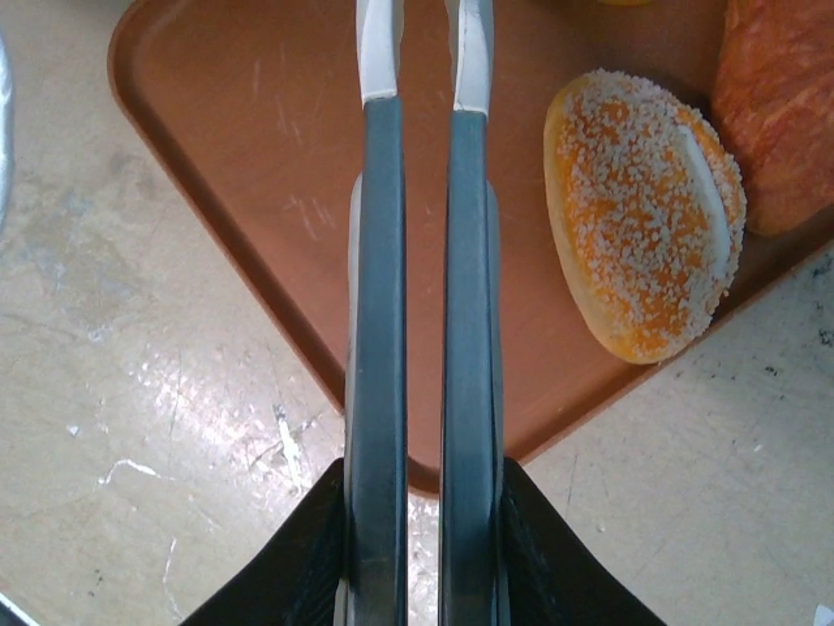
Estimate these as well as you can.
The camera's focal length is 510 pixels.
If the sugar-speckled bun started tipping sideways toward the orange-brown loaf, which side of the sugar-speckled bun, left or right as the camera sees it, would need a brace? right
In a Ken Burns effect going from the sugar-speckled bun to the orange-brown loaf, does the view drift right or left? right
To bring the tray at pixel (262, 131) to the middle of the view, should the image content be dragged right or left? right
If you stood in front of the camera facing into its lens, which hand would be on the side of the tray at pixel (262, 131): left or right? right
